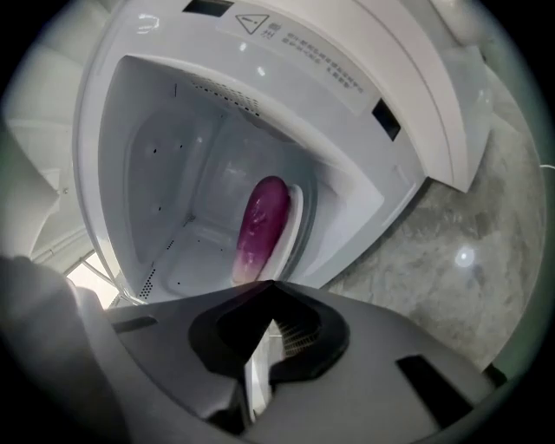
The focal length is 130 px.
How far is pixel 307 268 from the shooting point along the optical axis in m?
0.118

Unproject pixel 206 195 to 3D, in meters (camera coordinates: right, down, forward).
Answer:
(-0.190, -0.066, 0.329)

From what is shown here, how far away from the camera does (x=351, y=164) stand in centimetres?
6.7

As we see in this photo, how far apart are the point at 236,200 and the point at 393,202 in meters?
0.321

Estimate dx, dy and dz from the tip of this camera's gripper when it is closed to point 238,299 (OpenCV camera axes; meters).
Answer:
(-0.017, -0.004, -0.035)

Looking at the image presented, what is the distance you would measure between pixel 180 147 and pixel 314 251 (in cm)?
27.7

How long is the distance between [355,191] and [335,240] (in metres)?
0.042

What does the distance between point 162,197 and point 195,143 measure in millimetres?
128

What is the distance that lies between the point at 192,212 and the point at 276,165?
0.869ft

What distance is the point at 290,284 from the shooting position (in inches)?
3.80

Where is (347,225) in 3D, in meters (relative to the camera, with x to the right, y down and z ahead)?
(0.055, 0.004, 0.096)

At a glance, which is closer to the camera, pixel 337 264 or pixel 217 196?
pixel 337 264

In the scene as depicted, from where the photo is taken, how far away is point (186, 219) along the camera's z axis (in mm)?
321

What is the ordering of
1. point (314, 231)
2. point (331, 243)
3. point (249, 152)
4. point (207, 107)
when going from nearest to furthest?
1. point (331, 243)
2. point (314, 231)
3. point (207, 107)
4. point (249, 152)

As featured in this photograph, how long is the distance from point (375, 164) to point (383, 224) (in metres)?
0.050

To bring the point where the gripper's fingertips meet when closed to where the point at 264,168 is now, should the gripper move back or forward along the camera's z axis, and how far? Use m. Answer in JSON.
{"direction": "forward", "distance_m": 0.191}

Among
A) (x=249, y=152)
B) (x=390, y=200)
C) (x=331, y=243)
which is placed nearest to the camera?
(x=390, y=200)

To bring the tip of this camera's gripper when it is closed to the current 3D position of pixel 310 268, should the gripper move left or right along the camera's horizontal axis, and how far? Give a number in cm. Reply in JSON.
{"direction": "right", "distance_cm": 3.8}

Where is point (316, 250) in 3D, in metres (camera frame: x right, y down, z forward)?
(0.036, 0.028, 0.115)

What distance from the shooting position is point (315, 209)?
13.7 cm

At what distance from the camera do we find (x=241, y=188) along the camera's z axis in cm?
32.1

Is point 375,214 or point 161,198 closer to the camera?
point 375,214

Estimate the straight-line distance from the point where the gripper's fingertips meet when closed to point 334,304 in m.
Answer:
0.058

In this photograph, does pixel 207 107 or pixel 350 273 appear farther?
pixel 207 107

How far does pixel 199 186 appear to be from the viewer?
311 millimetres

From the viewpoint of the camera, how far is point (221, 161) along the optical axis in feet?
0.971

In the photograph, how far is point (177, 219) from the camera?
0.285 m
